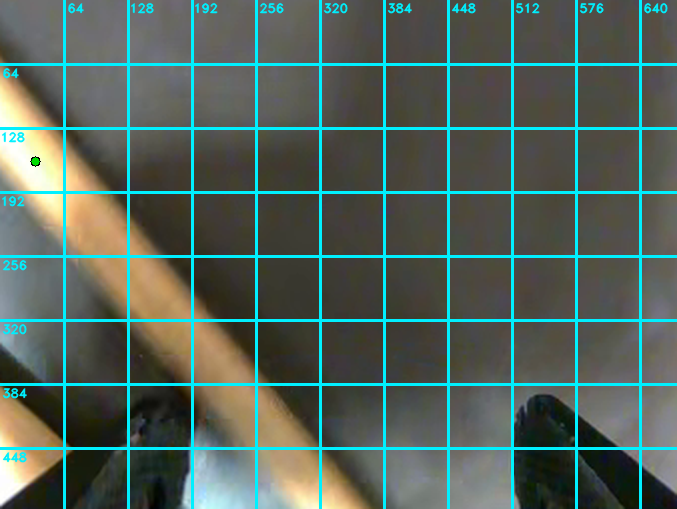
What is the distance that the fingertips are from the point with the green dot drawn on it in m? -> approximately 0.058 metres
